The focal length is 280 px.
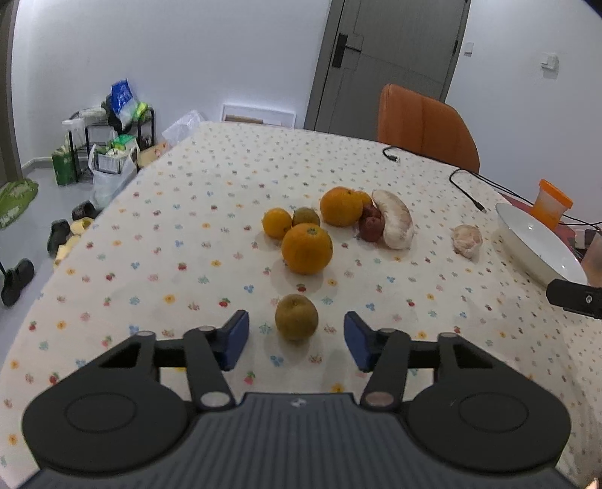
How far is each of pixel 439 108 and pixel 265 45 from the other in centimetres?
113.2

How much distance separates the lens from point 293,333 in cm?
15.6

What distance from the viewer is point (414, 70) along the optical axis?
54.52 inches

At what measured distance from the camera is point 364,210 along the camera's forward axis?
10.96 inches

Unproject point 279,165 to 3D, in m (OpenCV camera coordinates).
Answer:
(-0.026, -0.118, 0.371)

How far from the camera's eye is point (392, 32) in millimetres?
1236

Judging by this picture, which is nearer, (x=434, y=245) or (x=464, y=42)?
(x=434, y=245)

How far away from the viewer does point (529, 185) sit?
87.0 centimetres

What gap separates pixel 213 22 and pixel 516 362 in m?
1.864

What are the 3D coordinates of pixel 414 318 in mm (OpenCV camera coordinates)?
(88, 50, 196)

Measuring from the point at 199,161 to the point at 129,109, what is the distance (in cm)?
150.8

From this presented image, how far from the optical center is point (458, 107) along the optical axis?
136.5cm

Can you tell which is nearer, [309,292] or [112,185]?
[309,292]

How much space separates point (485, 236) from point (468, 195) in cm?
14.0

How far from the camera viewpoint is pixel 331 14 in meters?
1.175

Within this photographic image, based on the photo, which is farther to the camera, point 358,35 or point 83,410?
point 358,35

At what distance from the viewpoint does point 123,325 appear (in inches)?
5.66

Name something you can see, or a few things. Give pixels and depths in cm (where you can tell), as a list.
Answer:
- large peeled pomelo segment (395, 219): 27.0 cm
- greenish fruit (306, 216)
- dark red fruit (371, 227): 25.8 cm
- smaller peeled segment (467, 239): 28.4 cm
- small brownish-green fruit (295, 317): 15.6 cm
